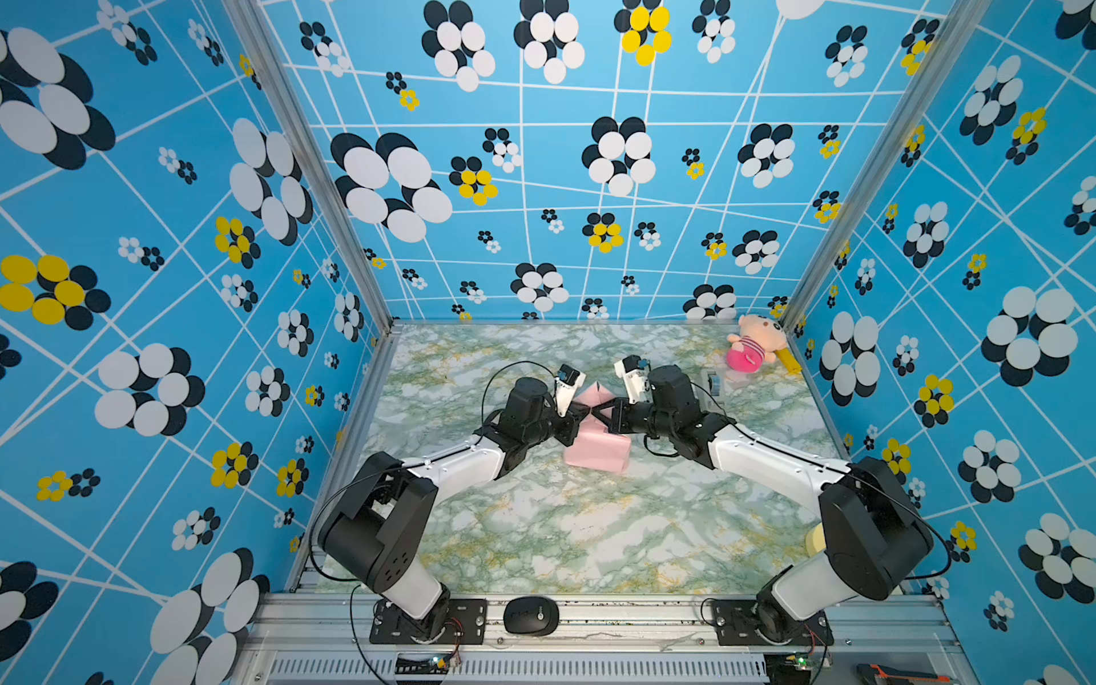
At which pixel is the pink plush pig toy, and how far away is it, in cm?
(758, 339), 109.5 cm
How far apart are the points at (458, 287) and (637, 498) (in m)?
0.733
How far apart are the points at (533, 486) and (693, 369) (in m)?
0.527
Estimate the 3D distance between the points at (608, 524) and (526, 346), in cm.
52.5
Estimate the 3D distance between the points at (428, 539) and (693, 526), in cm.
53.9
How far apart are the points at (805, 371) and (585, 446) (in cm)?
72.0
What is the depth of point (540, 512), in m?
0.883
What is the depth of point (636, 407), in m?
0.768
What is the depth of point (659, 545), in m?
0.839
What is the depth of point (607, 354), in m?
1.156
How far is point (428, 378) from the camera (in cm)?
110.6
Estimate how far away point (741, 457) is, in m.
0.584
